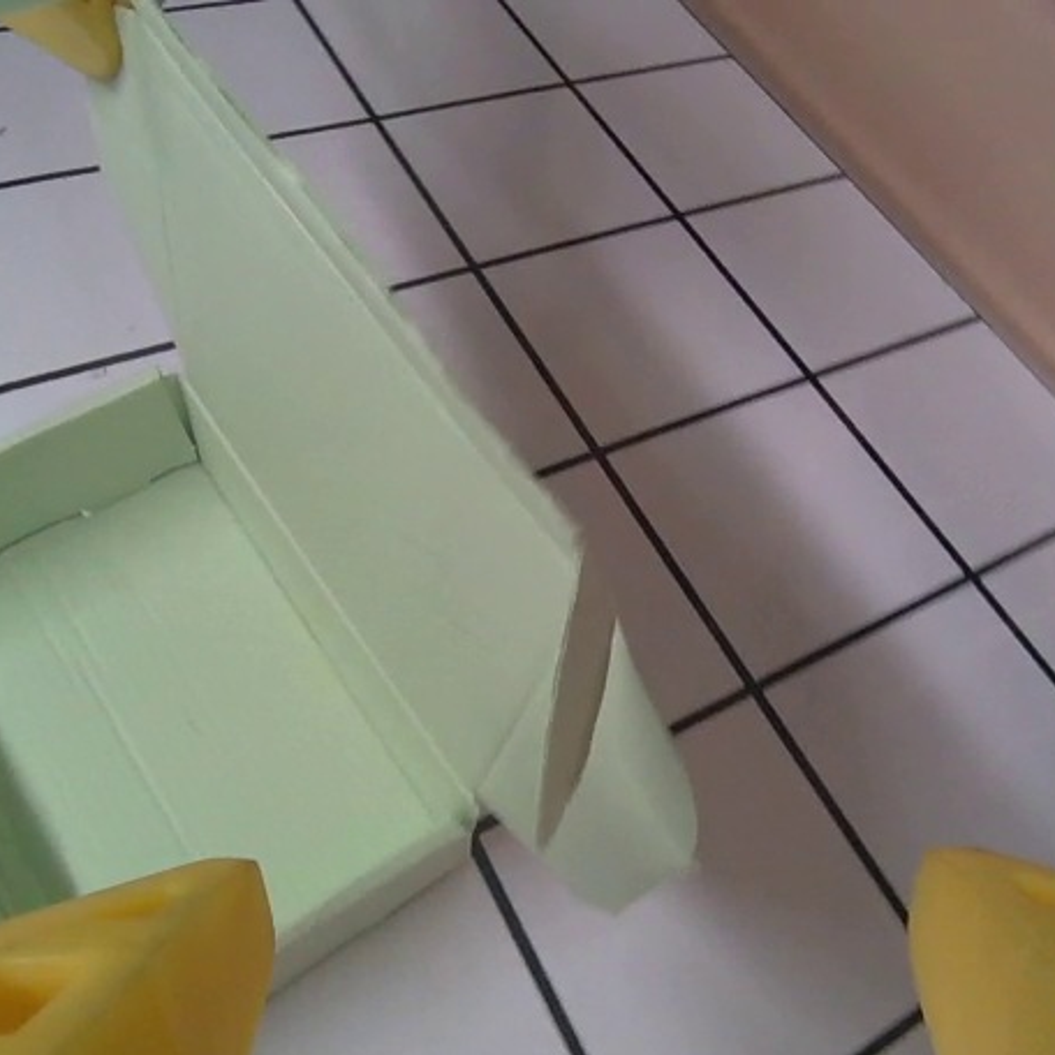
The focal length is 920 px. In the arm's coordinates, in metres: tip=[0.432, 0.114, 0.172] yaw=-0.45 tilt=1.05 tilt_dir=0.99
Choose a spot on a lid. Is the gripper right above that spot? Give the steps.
Lid: at (338, 394)
Where the gripper would land: (449, 1049)
Error right in the image ≈ -0.036 m
Error up in the image ≈ 0.091 m
Image right, in the arm's axes = (cos(yaw), sin(yaw)) = (cos(-0.45), sin(-0.45)) = (0.900, -0.435)
Image up, in the arm's axes = (-sin(yaw), cos(yaw)) = (0.435, 0.900)
Move = error right · image right + error up · image up = -0.036 · (0.900, -0.435) + 0.091 · (0.435, 0.900) = (0.007, 0.098) m
New position = tip + move = (0.432, 0.114) + (0.007, 0.098) = (0.439, 0.212) m
Length of the move = √(0.007² + 0.098²) = 0.098 m
Lined up (within 0.02 m)? 0.098 ≥ 0.02, so no
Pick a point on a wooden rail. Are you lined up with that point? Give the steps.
Wooden rail: at (1033, 278)
Where the gripper would land: (449, 1049)
Error right in the image ≈ 0.239 m
Error up in the image ≈ 0.304 m
Image right, in the arm's axes = (cos(yaw), sin(yaw)) = (cos(-0.45), sin(-0.45)) = (0.900, -0.435)
Image up, in the arm's axes = (-sin(yaw), cos(yaw)) = (0.435, 0.900)
Move = error right · image right + error up · image up = 0.239 · (0.900, -0.435) + 0.304 · (0.435, 0.900) = (0.347, 0.170) m
New position = tip + move = (0.432, 0.114) + (0.347, 0.170) = (0.779, 0.284) m
Length of the move = √(0.347² + 0.170²) = 0.386 m
Lined up (within 0.02 m)? 0.386 ≥ 0.02, so no
